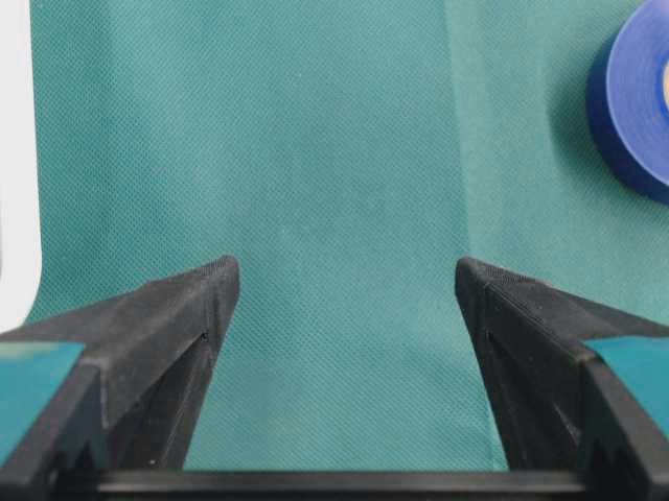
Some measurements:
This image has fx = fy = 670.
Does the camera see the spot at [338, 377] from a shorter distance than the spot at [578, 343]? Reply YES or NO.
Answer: NO
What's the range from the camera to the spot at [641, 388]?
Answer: Maybe 8.8 cm.
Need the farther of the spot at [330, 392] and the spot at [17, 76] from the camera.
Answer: The farther one is the spot at [330, 392].
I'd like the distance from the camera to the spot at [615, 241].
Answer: It's 23.2 cm away.
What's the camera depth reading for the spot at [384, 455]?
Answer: Approximately 22.4 cm.
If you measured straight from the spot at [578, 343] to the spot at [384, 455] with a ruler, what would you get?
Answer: About 13.6 cm.
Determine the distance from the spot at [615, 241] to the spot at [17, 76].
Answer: Approximately 20.2 cm.
